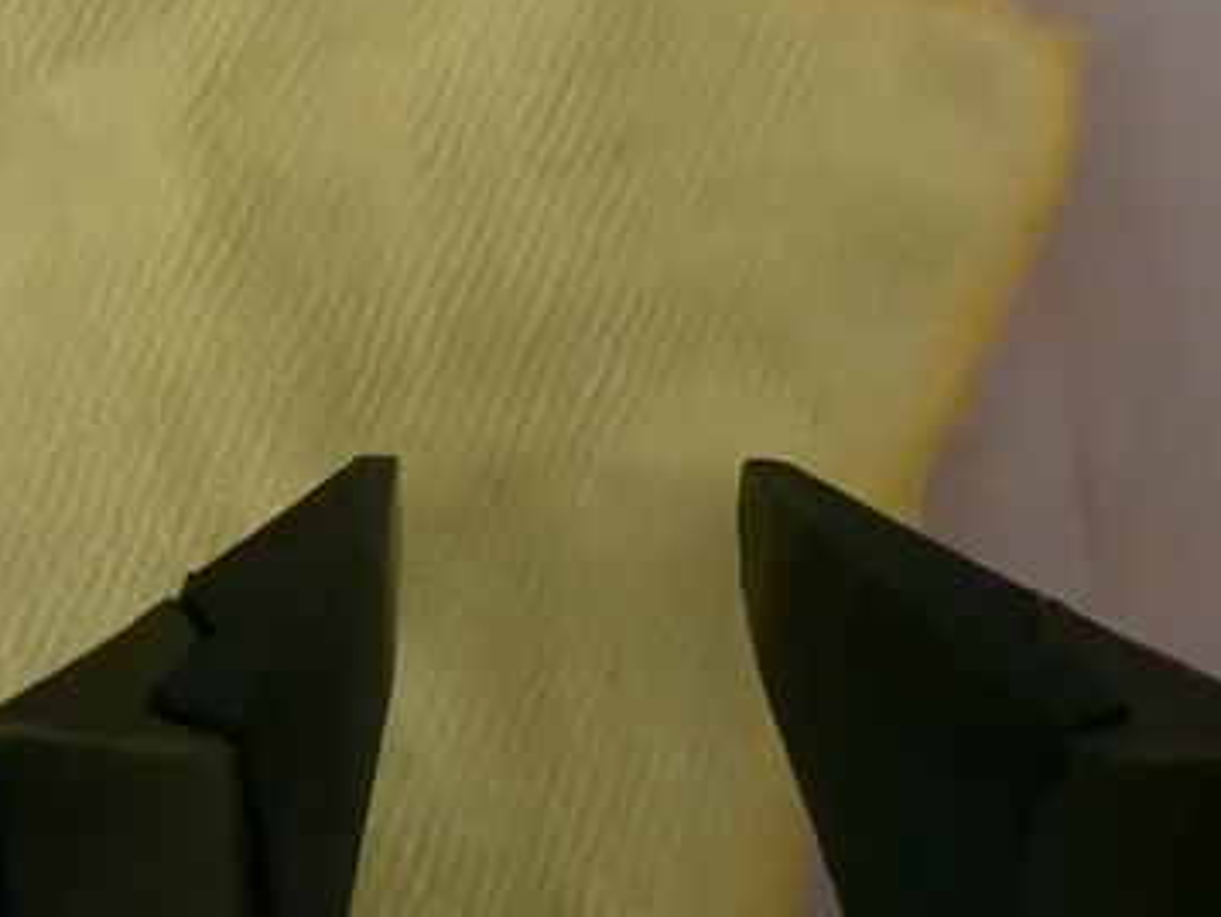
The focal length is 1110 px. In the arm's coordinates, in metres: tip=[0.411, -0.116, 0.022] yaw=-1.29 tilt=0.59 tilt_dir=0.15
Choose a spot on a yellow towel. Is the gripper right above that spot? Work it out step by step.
Yellow towel: pixel (87, 111)
Spot straight below the gripper: (557, 511)
Gap right in the picture ≈ -0.052 m
Gap up in the picture ≈ 0.043 m
Picture right, in the arm's axes = (cos(yaw), sin(yaw)) = (cos(-1.29), sin(-1.29)) = (0.277, -0.961)
Picture up, in the arm's axes = (-sin(yaw), cos(yaw)) = (0.961, 0.277)
Move = gap right × picture right + gap up × picture up = -0.052 × (0.277, -0.961) + 0.043 × (0.961, 0.277) = (0.027, 0.062) m
New position = tip + move = (0.411, -0.116) + (0.027, 0.062) = (0.438, -0.054) m
Length of the move = √(0.027² + 0.062²) = 0.068 m
Lined up (within 0.02 m)? 0.068 ≥ 0.02, so no
